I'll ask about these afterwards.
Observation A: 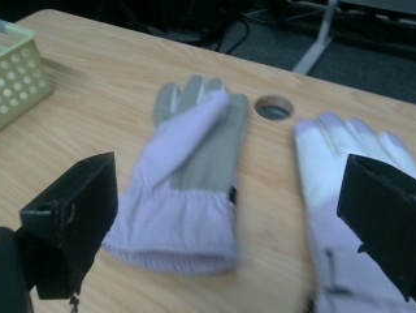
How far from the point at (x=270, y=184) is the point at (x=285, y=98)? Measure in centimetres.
14.3 cm

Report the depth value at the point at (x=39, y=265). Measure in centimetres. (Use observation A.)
6.3 cm

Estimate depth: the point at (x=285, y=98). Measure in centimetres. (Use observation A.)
37.9 cm

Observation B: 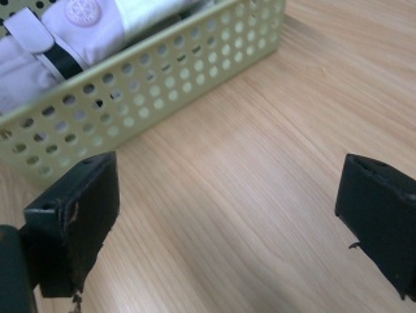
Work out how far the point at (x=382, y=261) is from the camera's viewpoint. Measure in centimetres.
7.6 cm

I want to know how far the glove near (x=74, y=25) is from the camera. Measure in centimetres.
24.5 cm

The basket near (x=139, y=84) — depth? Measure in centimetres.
21.3 cm

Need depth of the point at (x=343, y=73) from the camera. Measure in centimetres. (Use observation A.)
143.5 cm

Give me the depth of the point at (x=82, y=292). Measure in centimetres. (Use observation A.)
22.6 cm

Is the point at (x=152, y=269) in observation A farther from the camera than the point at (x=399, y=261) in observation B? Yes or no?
yes

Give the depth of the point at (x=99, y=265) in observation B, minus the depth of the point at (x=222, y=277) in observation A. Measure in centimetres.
-4.1 cm

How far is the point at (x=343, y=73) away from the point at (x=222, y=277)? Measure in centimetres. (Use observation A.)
147.0 cm

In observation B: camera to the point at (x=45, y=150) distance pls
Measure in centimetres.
20.0 cm

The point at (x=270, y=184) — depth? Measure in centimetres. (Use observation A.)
29.0 cm

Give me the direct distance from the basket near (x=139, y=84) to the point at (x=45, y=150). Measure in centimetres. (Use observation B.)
8.4 cm

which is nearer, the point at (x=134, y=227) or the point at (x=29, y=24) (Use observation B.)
the point at (x=134, y=227)

